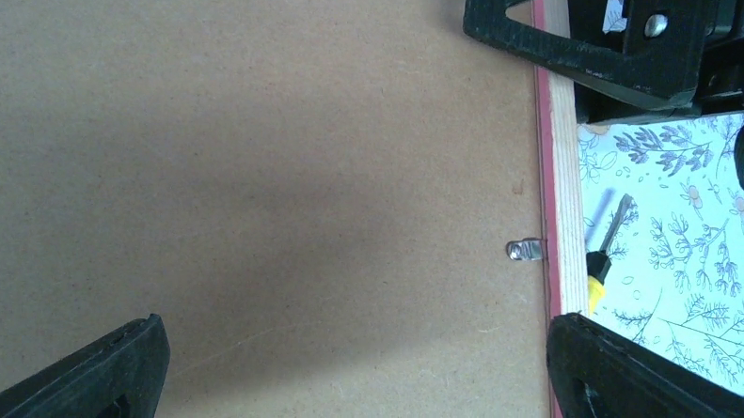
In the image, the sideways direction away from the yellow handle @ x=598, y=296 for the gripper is left.
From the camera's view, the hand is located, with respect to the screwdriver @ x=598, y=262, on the left.
